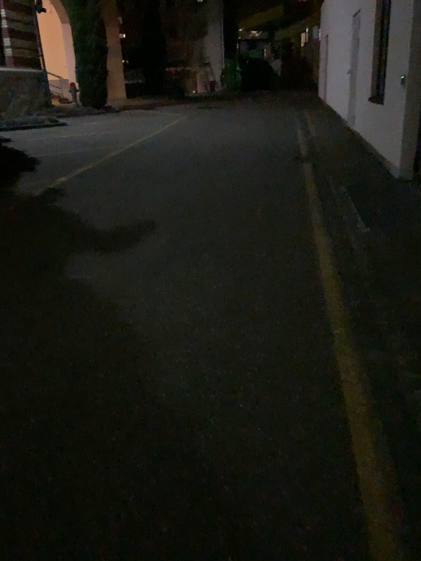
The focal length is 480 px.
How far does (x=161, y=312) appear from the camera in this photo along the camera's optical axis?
287cm

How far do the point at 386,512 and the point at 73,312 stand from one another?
202 cm

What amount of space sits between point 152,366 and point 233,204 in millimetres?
2819

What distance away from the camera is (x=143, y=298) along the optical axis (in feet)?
9.97

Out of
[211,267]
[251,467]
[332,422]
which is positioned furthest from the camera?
[211,267]

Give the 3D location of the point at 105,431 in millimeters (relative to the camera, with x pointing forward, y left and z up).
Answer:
(1954, 428, -615)

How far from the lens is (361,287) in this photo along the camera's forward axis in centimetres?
307

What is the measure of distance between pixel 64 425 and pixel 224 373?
758 millimetres

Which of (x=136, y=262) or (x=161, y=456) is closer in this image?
(x=161, y=456)

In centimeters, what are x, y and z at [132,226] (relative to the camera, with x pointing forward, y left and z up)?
(435, 71, 49)

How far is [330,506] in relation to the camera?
1600 mm

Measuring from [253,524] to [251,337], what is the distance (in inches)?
45.5

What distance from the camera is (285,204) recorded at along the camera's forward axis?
4.80 metres

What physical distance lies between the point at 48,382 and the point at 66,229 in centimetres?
238

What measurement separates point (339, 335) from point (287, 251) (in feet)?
4.08

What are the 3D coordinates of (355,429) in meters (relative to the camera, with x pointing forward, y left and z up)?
(1.93, -0.58, -0.59)

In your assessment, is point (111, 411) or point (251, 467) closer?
point (251, 467)

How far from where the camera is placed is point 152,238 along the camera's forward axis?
160 inches

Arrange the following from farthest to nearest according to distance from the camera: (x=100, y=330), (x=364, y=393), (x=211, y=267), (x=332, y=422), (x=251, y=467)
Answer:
(x=211, y=267) > (x=100, y=330) > (x=364, y=393) > (x=332, y=422) > (x=251, y=467)

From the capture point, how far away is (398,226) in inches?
156

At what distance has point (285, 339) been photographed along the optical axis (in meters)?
2.57

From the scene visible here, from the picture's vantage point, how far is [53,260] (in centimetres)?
371
